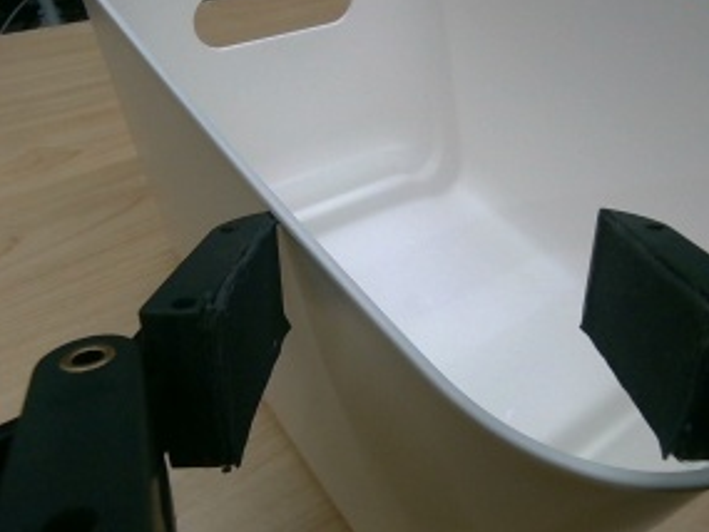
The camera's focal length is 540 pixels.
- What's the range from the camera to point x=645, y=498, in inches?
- Approx. 2.8 inches
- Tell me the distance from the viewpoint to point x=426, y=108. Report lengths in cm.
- Approx. 32.4 centimetres
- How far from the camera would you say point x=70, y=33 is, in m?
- Approx. 0.455 metres
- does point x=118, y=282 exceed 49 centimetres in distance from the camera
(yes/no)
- No
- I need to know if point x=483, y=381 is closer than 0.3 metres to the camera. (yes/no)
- Yes
